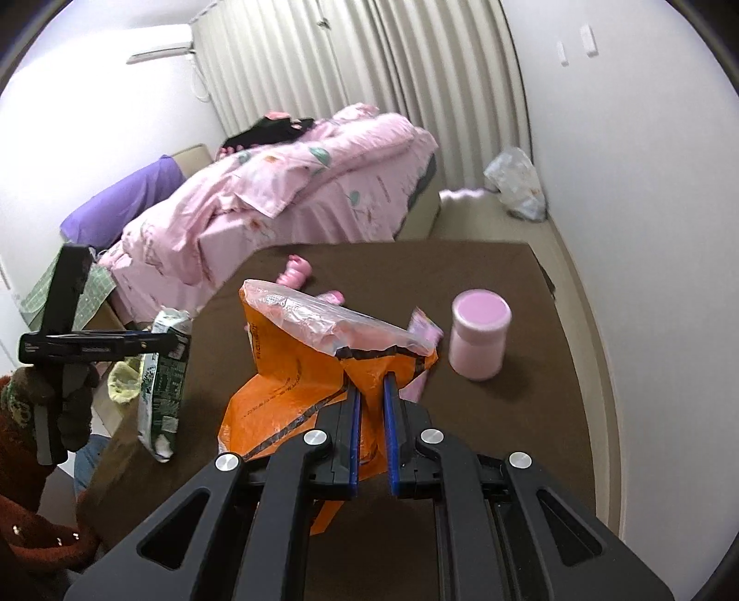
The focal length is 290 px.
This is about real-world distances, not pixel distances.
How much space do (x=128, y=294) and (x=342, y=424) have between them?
1760 mm

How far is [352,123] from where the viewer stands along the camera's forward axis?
3.337ft

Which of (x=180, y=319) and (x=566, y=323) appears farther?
(x=566, y=323)

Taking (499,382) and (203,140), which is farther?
(203,140)

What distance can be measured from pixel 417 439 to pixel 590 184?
1122mm

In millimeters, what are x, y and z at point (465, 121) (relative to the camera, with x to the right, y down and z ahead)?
(689, -1379, 1658)

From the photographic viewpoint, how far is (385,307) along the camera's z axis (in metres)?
0.349

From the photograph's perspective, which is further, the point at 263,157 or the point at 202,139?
the point at 202,139

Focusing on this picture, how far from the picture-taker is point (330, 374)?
13.2 centimetres

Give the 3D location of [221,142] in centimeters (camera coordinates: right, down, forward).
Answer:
(-155.6, -175.9, 230.0)

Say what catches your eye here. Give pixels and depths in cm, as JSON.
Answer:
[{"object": "pink jar", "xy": [478, 338], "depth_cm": 21.9}, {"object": "crumpled orange plastic bag", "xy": [287, 393], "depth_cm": 14.0}, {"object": "pink duvet", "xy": [300, 185], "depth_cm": 52.1}]

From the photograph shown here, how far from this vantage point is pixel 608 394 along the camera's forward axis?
0.565 m

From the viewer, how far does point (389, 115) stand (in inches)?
47.84

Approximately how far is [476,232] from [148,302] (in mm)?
1801

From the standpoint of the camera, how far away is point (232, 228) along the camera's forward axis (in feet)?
2.027

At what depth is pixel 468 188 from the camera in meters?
1.993

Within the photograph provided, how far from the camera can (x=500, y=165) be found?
146.8cm

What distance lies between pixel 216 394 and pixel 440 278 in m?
0.319
